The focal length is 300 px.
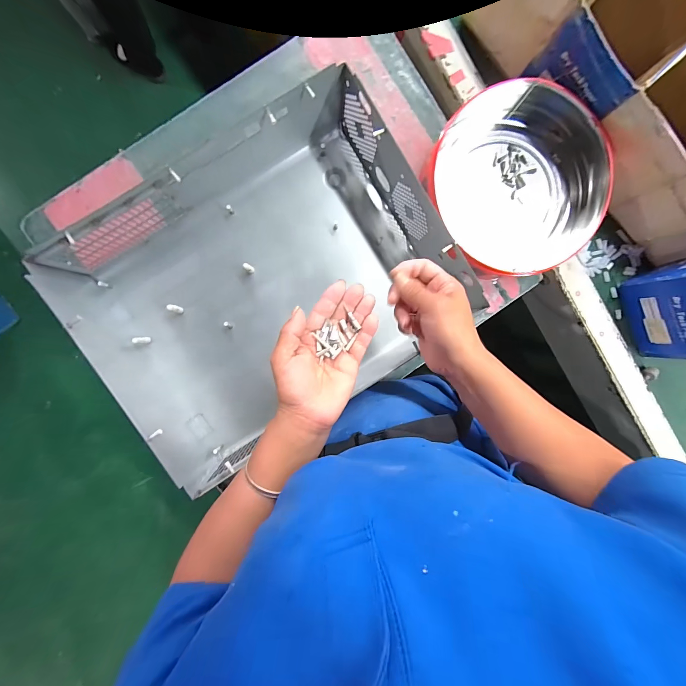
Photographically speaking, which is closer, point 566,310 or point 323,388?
point 323,388

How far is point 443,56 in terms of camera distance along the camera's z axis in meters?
0.45

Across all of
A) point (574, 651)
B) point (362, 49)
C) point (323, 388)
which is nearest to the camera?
point (574, 651)

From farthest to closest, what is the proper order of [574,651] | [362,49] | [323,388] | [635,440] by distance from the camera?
1. [635,440]
2. [362,49]
3. [323,388]
4. [574,651]

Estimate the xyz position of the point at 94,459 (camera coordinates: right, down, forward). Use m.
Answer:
(-1.065, 0.502, 1.303)

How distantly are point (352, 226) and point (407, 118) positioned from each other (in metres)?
0.18

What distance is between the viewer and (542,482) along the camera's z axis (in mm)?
271

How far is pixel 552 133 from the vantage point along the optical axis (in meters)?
0.45

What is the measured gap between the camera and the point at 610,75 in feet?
1.19

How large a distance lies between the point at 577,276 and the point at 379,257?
317 millimetres

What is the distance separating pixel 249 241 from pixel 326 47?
0.30 meters

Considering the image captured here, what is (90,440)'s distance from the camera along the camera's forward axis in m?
1.26

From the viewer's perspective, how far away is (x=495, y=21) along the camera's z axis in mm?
411

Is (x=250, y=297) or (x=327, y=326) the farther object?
(x=250, y=297)

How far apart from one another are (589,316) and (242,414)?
56.5 cm

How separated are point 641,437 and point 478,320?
33.6cm

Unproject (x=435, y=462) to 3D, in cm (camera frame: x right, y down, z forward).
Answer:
(6.3, 8.2, 20.9)

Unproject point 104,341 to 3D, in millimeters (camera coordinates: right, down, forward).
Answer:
(-308, -1, 392)

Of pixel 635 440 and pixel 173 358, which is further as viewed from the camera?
pixel 635 440

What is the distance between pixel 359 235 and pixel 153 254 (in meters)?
0.29

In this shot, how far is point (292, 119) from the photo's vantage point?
37.0cm

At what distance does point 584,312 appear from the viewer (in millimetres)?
480

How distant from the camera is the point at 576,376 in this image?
553mm
